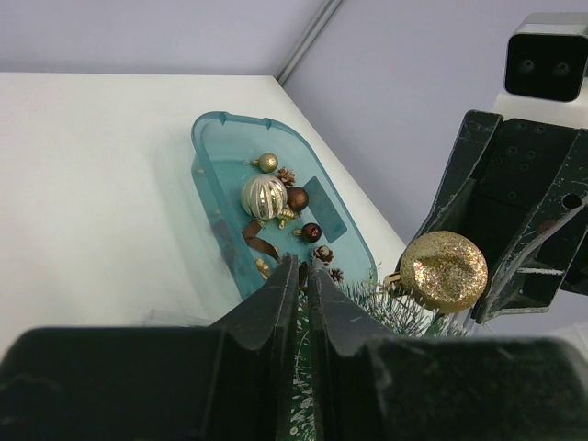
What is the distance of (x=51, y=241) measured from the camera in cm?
41.1

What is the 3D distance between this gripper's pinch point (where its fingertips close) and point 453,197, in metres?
0.108

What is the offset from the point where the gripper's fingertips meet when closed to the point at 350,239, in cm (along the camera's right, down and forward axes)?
(9.2, 1.4, 49.8)

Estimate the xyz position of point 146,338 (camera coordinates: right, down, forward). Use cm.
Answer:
(-1.4, 1.1, 3.4)

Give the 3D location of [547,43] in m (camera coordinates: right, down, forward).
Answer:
(0.140, -0.100, 0.200)

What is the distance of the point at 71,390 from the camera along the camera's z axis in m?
0.031

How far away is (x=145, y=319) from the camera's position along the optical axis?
1.392 feet

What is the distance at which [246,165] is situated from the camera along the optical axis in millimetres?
680

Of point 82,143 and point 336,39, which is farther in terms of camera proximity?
point 336,39

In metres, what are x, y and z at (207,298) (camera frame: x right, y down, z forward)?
(-0.124, 0.104, 0.486)

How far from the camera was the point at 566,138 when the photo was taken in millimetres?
202

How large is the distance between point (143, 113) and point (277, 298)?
0.603 m

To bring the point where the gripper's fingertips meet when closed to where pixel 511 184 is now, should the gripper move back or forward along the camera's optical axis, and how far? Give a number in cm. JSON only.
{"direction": "forward", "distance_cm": 7.0}

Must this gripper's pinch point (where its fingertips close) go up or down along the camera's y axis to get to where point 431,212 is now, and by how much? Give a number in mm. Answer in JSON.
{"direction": "up", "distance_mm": 24}

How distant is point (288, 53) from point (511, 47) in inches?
31.56

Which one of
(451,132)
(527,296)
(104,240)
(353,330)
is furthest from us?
(451,132)

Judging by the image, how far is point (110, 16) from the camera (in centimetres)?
53.6

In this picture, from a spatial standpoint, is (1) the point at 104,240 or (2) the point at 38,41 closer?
(1) the point at 104,240

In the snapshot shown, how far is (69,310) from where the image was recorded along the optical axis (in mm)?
382

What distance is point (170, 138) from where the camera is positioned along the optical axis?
61.0 cm

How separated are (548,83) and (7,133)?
56.9cm

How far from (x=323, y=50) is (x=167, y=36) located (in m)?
0.413

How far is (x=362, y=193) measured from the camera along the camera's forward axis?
0.880m

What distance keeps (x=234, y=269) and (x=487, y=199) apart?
0.367 m

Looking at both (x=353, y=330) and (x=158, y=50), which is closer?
(x=353, y=330)

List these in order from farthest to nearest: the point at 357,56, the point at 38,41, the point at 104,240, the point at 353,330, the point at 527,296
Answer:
1. the point at 357,56
2. the point at 38,41
3. the point at 104,240
4. the point at 527,296
5. the point at 353,330

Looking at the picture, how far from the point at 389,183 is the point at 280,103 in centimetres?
33.7
